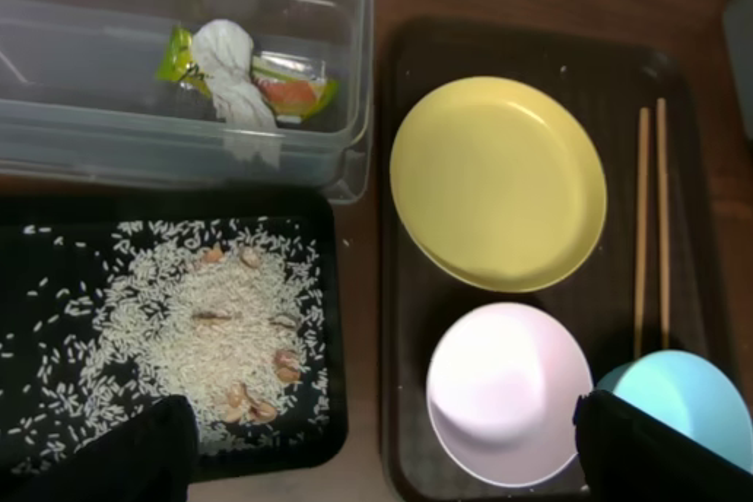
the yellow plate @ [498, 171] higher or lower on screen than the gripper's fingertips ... higher
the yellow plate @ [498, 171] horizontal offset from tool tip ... 9.7 cm right
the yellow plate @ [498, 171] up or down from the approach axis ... down
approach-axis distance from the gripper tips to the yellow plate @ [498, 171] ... 31.8 cm
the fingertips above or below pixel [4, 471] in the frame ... above
